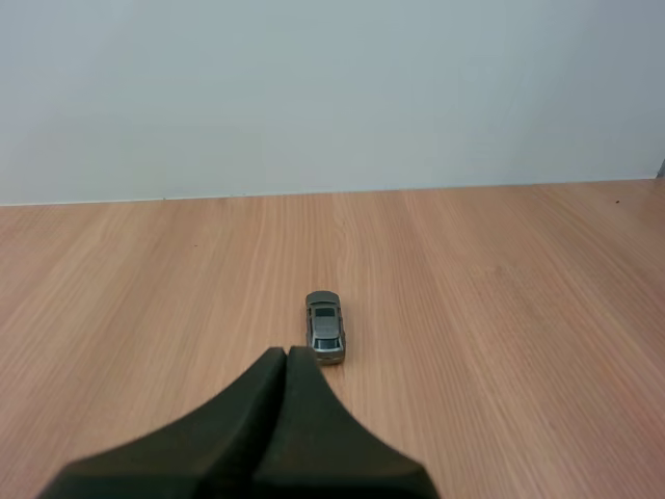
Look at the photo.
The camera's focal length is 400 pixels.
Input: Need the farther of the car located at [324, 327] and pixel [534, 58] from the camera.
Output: pixel [534, 58]
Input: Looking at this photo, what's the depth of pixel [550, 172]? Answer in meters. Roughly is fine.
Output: 0.48
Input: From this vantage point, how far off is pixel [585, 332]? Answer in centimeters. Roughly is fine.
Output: 29
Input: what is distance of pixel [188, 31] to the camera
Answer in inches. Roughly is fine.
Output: 15
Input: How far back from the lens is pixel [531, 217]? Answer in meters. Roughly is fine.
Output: 0.43
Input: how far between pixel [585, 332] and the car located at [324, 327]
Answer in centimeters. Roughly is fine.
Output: 19
